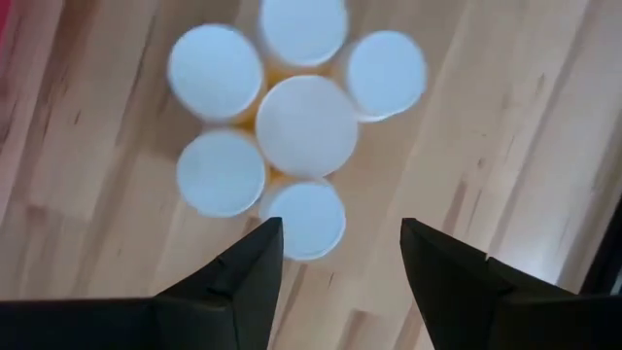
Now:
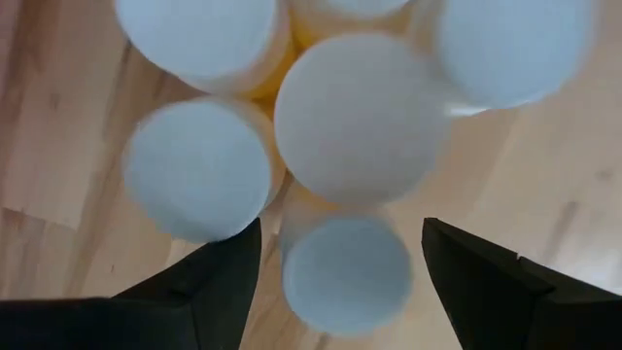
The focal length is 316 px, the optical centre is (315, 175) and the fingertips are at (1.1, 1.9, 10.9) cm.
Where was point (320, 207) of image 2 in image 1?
[285, 179]
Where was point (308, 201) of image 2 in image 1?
[278, 179]
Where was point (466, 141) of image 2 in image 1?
[386, 144]
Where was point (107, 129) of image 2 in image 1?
[120, 137]
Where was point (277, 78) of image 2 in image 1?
[256, 103]
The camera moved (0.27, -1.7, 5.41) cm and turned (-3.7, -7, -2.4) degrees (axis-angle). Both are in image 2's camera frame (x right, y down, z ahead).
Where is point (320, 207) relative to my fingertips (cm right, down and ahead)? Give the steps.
Match in image 1: (285, 179)
Lens distortion: small
Corrected for the turn = (285, 179) rotated by (3.7, 7, 2.4) degrees = (324, 158)
Disparity in y = 158 − 207 = -49 px
Pixels from centre = 158 − 175 = -17 px
Depth = (focal length × move down − pixels from centre × move ahead) / disparity = (316 × (-1.7) − (-17) × 5.41) / (-49) = (-537.2 − (-91.97)) / (-49) = -445.23 / (-49) = 9.1 cm
Right of the camera = (x − centre x) × depth / focal length = (320 − 315) × 9.1 / 316 = 0.1 cm
Down from the camera = (y − centre y) × depth / focal length = (207 − 175) × 9.1 / 316 = 0.9 cm
From the fingertips = (right, down, depth) − fingertips = (0.1, 0.9, 9.1) − (1.1, 1.9, 10.9) = (-1.0, -1.0, -1.8) cm
Between the fingers? maybe
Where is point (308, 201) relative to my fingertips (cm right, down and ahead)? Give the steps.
Match in image 1: (278, 179)
Lens distortion: small
Corrected for the turn = (278, 179) rotated by (3.7, 7, 2.4) degrees = (317, 158)
Disparity in y = 158 − 201 = -43 px
Pixels from centre = 158 − 175 = -17 px
Depth = (focal length × move down − pixels from centre × move ahead) / disparity = (316 × (-1.7) − (-17) × 5.41) / (-43) = (-537.2 − (-91.97)) / (-43) = -445.23 / (-43) = 10.4 cm
Right of the camera = (x − centre x) × depth / focal length = (308 − 315) × 10.4 / 316 = -0.2 cm
Down from the camera = (y − centre y) × depth / focal length = (201 − 175) × 10.4 / 316 = 0.9 cm
From the fingertips = (right, down, depth) − fingertips = (-0.2, 0.9, 10.4) − (1.1, 1.9, 10.9) = (-1.3, -1.0, -0.5) cm
Between the fingers? maybe
